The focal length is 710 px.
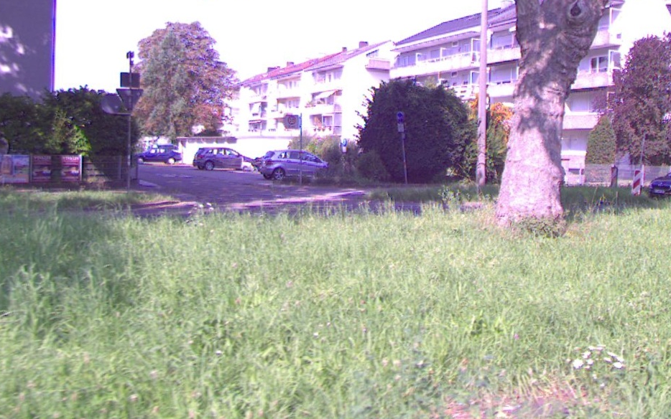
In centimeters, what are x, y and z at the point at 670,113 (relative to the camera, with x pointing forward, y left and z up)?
(3947, -1935, 532)

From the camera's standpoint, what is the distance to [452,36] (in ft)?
214

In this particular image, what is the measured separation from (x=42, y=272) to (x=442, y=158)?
27.2 m

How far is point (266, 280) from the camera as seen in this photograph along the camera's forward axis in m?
5.83

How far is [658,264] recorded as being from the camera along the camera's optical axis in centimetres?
644

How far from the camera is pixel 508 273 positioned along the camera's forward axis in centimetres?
616

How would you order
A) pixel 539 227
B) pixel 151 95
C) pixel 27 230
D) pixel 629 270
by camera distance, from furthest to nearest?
1. pixel 151 95
2. pixel 539 227
3. pixel 27 230
4. pixel 629 270

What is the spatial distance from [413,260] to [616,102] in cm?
3624

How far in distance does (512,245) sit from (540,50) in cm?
281

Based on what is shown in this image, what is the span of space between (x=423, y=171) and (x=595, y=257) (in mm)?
24328

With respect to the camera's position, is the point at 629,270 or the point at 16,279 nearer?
the point at 16,279

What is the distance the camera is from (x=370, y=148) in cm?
3037

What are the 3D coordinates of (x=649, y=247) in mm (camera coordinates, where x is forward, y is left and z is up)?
(7812, -3544, -409)

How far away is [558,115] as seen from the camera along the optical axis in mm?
9444

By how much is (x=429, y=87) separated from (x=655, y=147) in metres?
17.3

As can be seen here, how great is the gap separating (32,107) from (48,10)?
235 inches

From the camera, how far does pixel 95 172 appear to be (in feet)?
82.9

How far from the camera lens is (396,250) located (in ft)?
22.3

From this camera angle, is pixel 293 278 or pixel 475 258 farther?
pixel 475 258

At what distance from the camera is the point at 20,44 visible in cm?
2696

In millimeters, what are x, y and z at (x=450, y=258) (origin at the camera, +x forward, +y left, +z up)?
(6434, -1058, -431)

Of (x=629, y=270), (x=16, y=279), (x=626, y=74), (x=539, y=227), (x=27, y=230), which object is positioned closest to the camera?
(x=16, y=279)

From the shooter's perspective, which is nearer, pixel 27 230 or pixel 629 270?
pixel 629 270
